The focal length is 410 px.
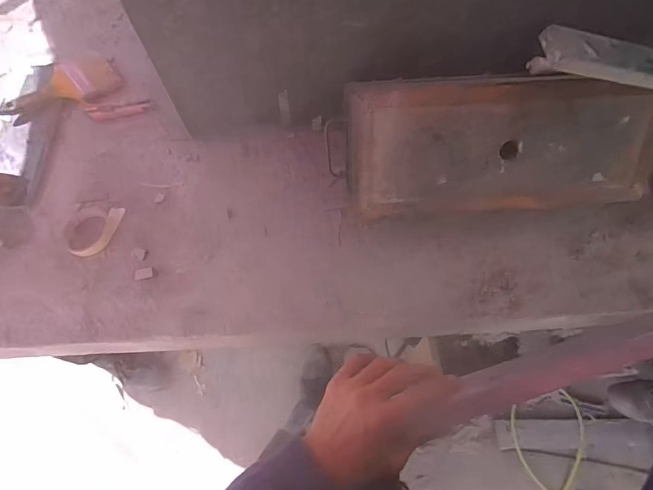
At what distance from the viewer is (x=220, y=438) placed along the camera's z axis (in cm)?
135.9

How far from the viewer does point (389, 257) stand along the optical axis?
2.470 feet

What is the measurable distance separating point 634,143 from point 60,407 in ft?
5.316

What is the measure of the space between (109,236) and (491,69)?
74.0cm

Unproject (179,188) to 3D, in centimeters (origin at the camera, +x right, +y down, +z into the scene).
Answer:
(-29.0, -11.2, 80.8)

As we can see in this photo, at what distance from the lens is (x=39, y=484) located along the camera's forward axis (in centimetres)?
124.5

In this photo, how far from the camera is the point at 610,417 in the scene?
1.323 meters

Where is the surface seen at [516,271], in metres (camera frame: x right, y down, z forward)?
(0.354, 0.049, 0.760)

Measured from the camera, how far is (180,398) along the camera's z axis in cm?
137.2

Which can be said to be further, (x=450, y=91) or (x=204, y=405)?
(x=204, y=405)

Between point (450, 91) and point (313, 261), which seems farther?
point (313, 261)

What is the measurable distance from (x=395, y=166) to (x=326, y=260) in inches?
8.60

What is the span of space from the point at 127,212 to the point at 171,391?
32.08 inches

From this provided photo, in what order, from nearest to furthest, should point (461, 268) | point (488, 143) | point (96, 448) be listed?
point (488, 143) → point (461, 268) → point (96, 448)

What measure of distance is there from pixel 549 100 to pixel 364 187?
312 mm

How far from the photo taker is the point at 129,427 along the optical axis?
1.351 metres

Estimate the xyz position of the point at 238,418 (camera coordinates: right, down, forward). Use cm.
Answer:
(-29.5, 58.1, 136.9)

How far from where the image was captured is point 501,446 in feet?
4.284

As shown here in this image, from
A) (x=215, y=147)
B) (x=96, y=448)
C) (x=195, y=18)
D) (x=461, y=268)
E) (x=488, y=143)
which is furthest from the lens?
(x=96, y=448)

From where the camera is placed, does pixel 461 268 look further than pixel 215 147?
No

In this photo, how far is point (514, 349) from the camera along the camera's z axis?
108.4 cm

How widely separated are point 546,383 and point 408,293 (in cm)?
34.1

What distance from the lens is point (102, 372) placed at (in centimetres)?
134.9
